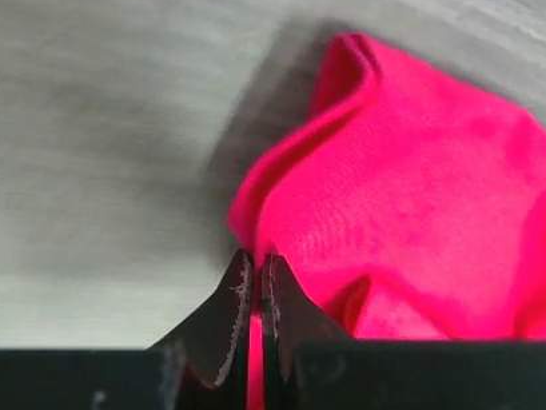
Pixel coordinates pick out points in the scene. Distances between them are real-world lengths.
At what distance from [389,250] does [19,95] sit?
0.390ft

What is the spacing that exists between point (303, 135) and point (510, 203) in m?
0.091

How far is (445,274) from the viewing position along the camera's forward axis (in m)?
0.192

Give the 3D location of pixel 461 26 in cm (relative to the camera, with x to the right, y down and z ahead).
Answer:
(5.4, -5.1, 14.9)

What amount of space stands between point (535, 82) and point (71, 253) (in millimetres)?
153

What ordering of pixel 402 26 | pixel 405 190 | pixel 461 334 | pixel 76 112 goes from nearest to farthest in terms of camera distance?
pixel 76 112, pixel 402 26, pixel 405 190, pixel 461 334

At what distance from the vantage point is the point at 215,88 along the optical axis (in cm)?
13.0

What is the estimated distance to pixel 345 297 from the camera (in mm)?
177

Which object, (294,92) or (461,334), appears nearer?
(294,92)

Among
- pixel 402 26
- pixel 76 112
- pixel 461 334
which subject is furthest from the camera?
pixel 461 334

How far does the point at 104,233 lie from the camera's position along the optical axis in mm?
137

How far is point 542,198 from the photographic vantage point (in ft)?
0.616

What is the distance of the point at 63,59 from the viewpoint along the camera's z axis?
113 mm

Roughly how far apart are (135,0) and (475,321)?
0.568ft

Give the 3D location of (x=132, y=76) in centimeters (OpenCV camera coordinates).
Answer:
(-3.2, -3.0, 12.0)

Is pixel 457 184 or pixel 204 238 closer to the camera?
pixel 204 238

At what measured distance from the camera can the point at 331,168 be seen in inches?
5.85

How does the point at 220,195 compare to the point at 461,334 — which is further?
the point at 461,334

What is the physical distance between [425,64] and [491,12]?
0.028 m

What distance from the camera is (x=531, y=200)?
7.37 inches

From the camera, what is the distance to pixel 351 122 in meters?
0.141

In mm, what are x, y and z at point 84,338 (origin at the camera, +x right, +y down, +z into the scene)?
(-54, 38, 150)

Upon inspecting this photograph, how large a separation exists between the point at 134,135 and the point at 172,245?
0.034 meters
